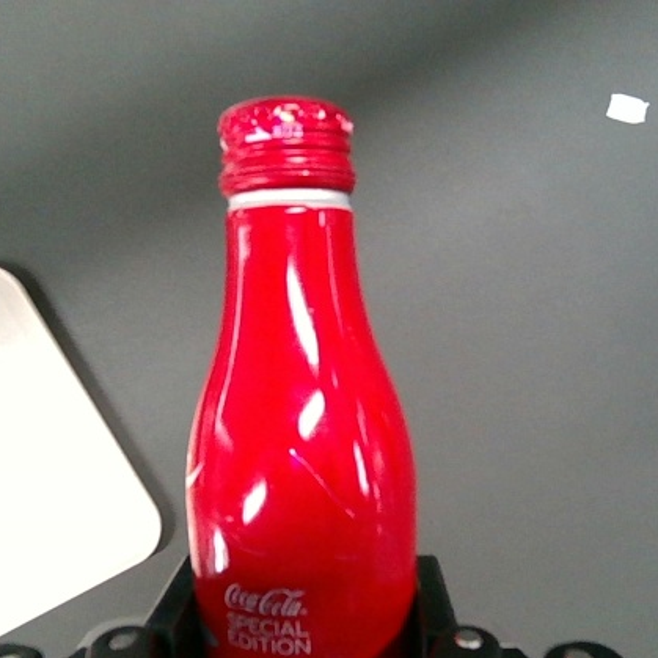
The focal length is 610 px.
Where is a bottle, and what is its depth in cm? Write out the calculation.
Position in the image: (300, 467)
Opposite edges: (193, 425), (404, 425)
Apparent size = 404 - 193 = 211 px
True size ≈ 4.3 cm
Depth = focal length × true size / apparent size = 610 × 4.3 / 211 = 12.4 cm
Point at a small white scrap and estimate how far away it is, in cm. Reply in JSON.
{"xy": [625, 109], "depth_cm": 45.5}
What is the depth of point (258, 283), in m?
0.117
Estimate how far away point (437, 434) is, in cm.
48.5
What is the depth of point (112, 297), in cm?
47.2
